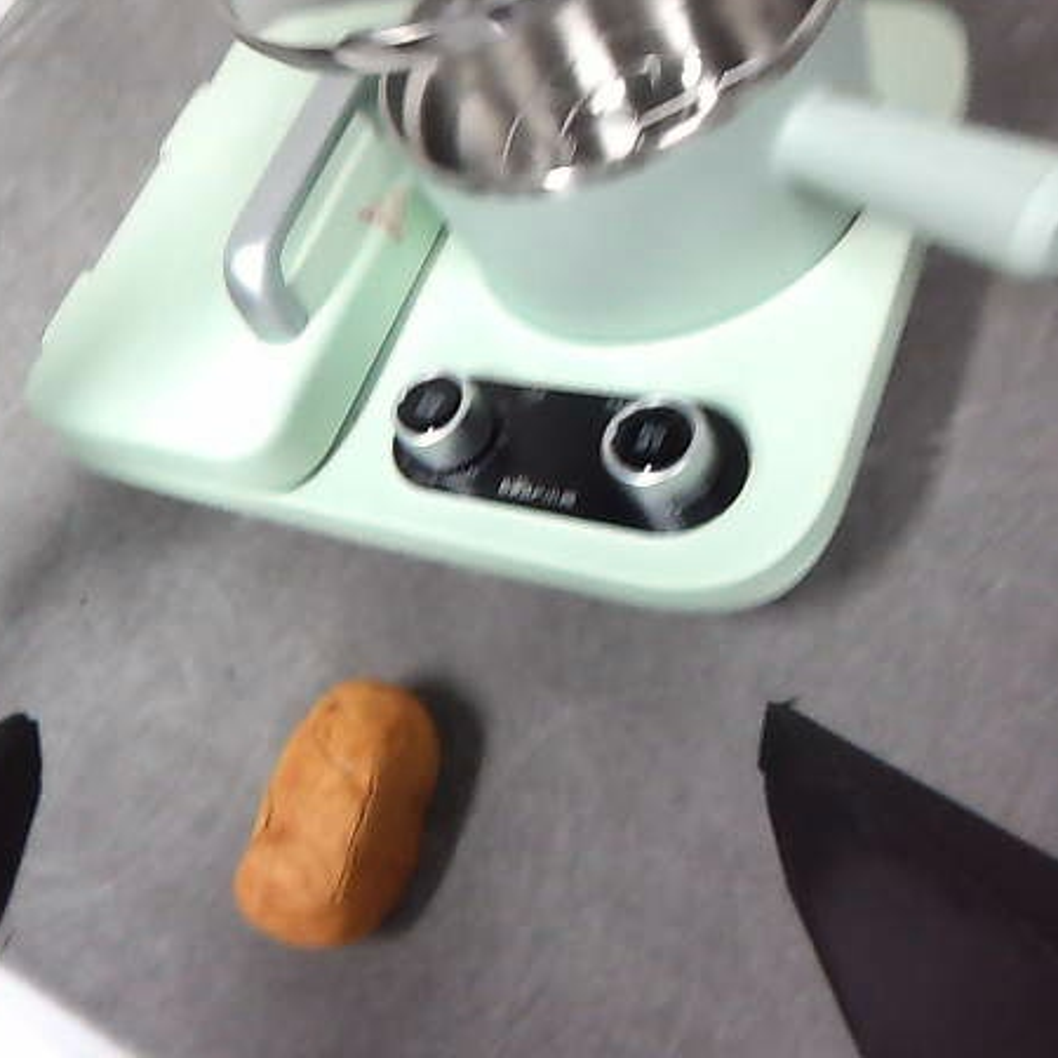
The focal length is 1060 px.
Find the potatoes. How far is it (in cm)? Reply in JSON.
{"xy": [335, 812], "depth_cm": 34.9}
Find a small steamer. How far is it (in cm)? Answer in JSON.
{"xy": [628, 156], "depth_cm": 30.0}
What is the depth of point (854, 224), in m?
0.355
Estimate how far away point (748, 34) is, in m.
0.331
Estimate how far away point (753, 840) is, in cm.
32.8
